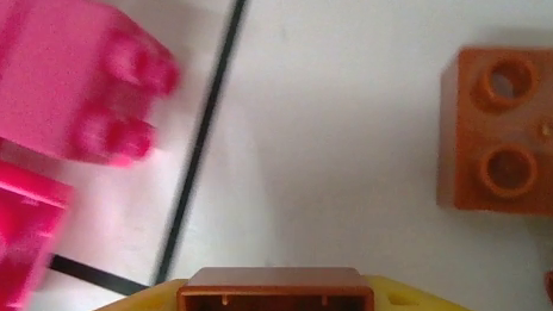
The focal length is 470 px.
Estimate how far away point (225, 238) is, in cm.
11.3
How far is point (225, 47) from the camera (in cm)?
11.9
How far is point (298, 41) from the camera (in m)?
0.116
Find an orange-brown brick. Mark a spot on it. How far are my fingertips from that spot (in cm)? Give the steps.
Where the fingertips would meet: at (274, 307), depth ≈ 9.3 cm
Orange-brown brick: at (541, 123), depth ≈ 8.4 cm
Forward = object depth - fingertip depth = 8.4 - 9.3 = -0.9 cm
Right of the fingertips ≈ 4.8 cm
Down from the fingertips ≈ -3.6 cm
Total distance = sqrt(forward^2 + right^2 + down^2) = sqrt((-0.9)^2 + 4.8^2 + (-3.6)^2) = 6.1 cm
